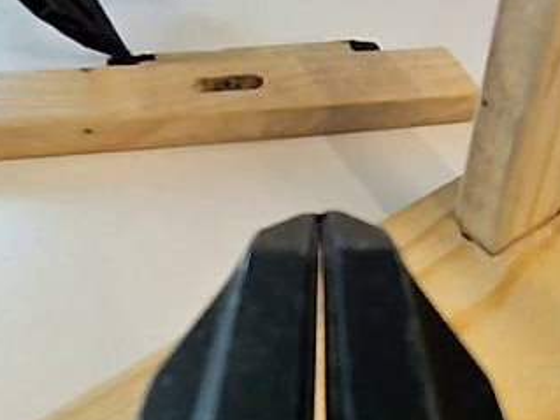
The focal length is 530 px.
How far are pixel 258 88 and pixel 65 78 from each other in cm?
8.7

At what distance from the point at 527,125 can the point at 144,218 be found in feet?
0.466

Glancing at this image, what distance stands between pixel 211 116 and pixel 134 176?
41 mm

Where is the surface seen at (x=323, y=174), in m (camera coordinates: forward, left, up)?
(0.226, -0.019, 0.015)

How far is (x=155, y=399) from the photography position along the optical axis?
6.3cm

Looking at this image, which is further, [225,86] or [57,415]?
[225,86]

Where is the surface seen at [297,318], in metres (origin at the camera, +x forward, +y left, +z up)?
(0.067, -0.002, -0.014)

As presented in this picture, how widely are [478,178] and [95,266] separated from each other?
0.443 feet

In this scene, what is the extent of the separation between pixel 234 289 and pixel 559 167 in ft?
0.410

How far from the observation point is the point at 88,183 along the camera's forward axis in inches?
8.84

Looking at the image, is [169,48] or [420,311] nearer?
[420,311]

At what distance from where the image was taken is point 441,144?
236mm

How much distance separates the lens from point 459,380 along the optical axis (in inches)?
2.45

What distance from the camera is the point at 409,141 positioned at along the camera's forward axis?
0.783 feet

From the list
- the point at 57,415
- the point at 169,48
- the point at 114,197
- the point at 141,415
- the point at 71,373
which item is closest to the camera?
the point at 141,415

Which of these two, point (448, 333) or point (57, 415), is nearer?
point (448, 333)

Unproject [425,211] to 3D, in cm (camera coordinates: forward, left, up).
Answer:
(17.5, -4.9, -0.1)

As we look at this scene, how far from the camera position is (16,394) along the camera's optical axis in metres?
0.162

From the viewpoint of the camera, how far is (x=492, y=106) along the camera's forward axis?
5.57 inches

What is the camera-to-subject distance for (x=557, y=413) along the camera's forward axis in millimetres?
128

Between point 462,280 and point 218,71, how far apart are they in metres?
0.150

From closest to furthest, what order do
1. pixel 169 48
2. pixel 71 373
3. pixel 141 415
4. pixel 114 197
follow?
pixel 141 415 < pixel 71 373 < pixel 114 197 < pixel 169 48

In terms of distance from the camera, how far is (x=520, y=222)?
6.27 inches
